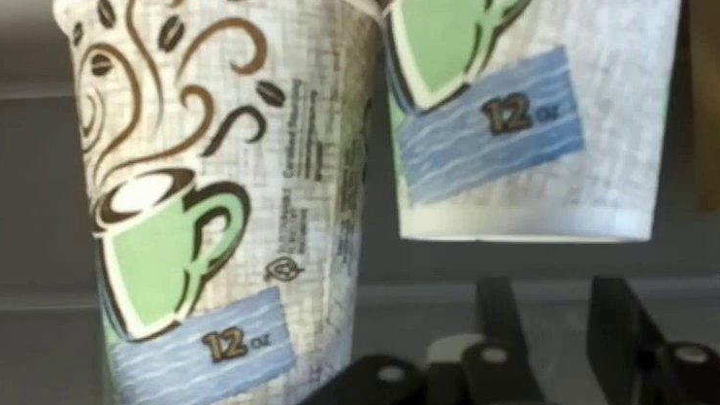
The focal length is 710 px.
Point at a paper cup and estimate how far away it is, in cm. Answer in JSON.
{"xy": [222, 46], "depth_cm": 15.9}
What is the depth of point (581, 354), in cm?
31.9
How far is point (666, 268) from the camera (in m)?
0.32
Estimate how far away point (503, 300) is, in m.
0.15
